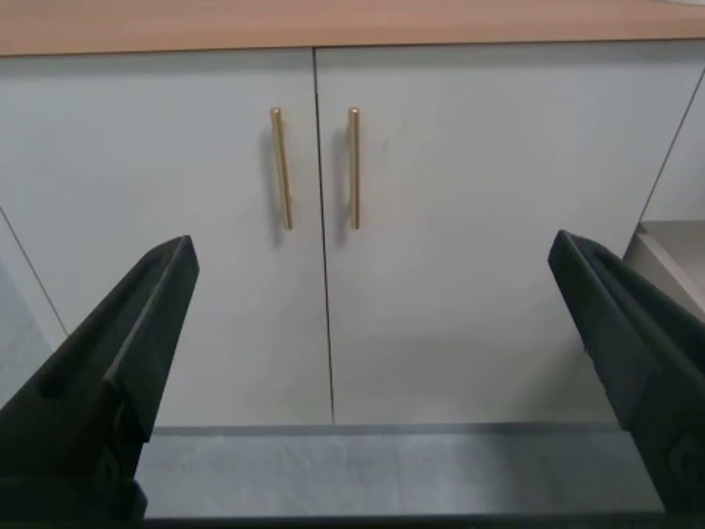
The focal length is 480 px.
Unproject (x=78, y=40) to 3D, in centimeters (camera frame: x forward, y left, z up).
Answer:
(46.1, 26.9, 22.0)

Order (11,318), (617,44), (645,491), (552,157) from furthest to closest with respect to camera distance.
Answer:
(645,491), (11,318), (552,157), (617,44)

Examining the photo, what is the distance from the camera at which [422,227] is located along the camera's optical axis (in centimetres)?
60.9

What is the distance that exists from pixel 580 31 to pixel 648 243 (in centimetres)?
30.5

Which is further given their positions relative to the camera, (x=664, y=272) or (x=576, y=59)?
(x=664, y=272)

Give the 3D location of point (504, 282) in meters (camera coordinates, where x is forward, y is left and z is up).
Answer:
(0.670, -0.208, -0.026)

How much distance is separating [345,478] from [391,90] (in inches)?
28.56

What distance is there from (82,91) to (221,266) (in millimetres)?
258

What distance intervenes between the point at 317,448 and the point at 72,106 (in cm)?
74.5

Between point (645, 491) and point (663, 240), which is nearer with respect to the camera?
point (663, 240)

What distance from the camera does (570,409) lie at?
859 millimetres

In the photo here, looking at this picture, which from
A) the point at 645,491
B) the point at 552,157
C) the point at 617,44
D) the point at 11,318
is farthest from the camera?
the point at 645,491

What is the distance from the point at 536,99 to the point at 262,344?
1.650ft

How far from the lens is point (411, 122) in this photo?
1.716ft

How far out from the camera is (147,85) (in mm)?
493

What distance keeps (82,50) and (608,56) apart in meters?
0.52

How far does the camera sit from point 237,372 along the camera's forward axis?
0.78 meters

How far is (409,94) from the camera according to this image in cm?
50.4

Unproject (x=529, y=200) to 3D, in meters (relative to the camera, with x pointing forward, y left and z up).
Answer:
(0.588, -0.213, 0.077)

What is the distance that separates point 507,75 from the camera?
19.48 inches

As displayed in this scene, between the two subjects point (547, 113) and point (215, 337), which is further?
point (215, 337)

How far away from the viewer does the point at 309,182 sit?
1.859 ft

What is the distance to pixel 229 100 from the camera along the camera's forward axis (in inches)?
19.83
